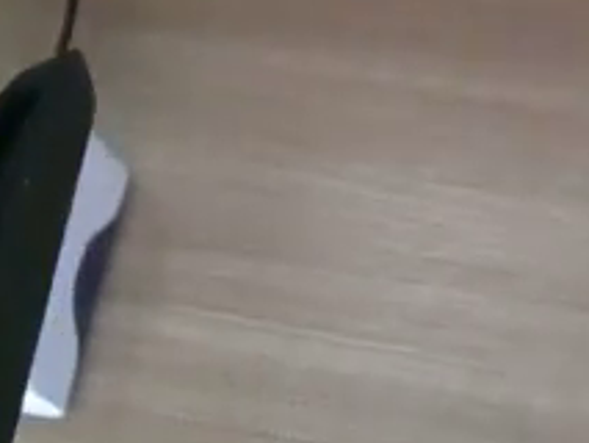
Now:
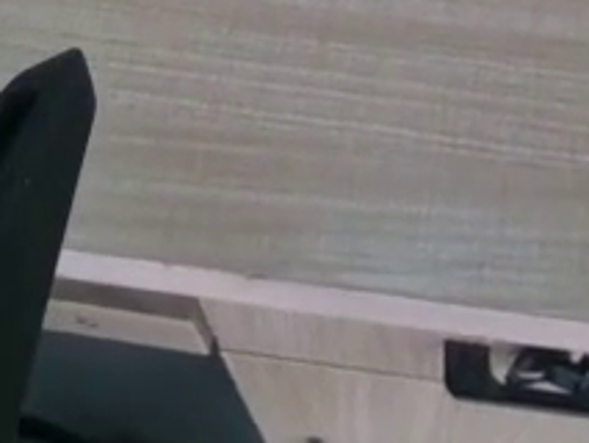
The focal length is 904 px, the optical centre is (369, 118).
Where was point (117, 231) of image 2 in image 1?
out of view
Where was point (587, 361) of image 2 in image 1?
out of view
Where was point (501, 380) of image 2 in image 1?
out of view
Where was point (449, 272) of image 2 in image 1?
out of view
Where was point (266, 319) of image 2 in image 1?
out of view
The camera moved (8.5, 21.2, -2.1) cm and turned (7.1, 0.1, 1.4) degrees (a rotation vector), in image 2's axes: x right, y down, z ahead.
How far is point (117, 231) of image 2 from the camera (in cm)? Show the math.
Match in image 1: out of view, so can't triangulate
Depth by eye ≈ 33.5 cm
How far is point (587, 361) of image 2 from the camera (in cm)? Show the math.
Match in image 1: out of view, so can't triangulate
Depth by eye ≈ 35.8 cm
